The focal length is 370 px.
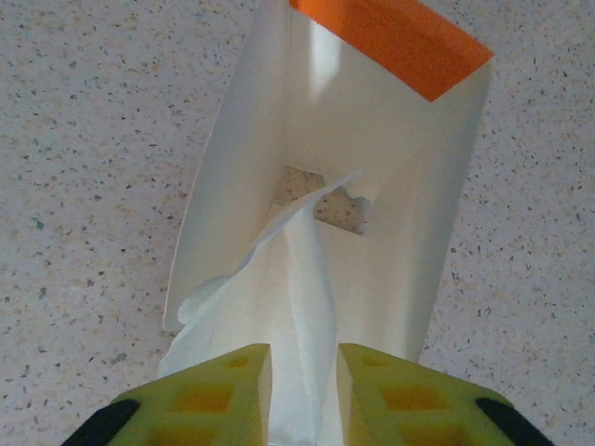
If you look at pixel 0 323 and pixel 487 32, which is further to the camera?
pixel 487 32

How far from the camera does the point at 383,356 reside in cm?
8.1

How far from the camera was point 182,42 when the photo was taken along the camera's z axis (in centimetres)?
20.4

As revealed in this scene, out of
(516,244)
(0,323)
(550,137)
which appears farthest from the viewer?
(550,137)

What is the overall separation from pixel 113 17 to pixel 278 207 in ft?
0.455

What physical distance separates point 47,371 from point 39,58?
0.156 m

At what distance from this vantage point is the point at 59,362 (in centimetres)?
16.5

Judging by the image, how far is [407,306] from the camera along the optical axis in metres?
0.200

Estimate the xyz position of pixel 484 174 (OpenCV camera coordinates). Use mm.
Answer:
(119, -34, 231)

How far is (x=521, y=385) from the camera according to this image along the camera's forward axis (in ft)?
0.693

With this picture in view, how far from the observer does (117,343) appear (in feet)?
0.562

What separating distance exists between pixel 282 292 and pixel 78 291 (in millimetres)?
97

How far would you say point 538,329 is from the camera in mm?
220

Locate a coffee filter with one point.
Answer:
(299, 269)

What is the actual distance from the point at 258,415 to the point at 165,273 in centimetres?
12.7

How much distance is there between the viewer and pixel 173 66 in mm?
200

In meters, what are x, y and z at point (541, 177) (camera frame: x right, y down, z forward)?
(0.162, -0.033, 0.240)

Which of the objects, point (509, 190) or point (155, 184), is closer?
point (155, 184)
